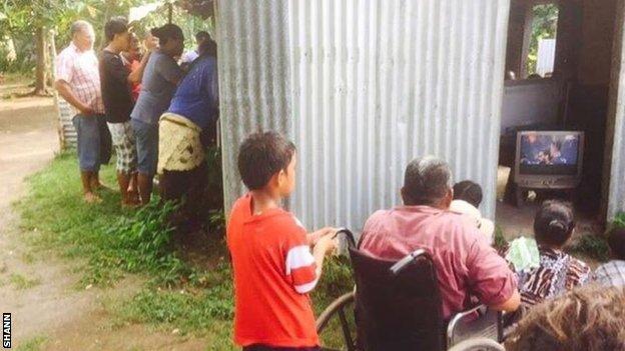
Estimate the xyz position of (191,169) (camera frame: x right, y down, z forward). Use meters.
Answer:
(-1.14, -0.06, 5.82)

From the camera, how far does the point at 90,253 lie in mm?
5672

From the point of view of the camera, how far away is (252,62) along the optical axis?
175 inches

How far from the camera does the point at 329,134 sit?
4672 millimetres

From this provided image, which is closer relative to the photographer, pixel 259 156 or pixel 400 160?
pixel 259 156

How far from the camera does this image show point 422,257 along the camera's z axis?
253 centimetres

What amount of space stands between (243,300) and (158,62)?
397cm

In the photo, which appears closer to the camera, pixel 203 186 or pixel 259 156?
pixel 259 156

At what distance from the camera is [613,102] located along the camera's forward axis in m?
5.12

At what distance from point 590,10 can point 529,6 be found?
70.5 inches

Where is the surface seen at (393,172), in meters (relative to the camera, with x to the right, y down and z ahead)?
(0.63, -0.02, 4.84)

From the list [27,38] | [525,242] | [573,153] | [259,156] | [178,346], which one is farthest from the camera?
[27,38]

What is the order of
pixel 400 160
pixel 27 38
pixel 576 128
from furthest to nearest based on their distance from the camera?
pixel 27 38 → pixel 576 128 → pixel 400 160

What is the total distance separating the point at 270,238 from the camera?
2420 millimetres

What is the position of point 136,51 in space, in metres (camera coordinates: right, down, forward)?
(-2.21, -1.56, 7.75)

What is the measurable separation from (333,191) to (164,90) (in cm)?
231

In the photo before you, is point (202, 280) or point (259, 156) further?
point (202, 280)

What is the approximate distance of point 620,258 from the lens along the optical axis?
335cm

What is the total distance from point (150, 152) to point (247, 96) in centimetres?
223

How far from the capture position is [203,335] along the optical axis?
13.7 ft

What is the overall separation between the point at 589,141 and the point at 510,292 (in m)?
4.77

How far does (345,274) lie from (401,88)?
1.47 metres

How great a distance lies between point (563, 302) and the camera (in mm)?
1231
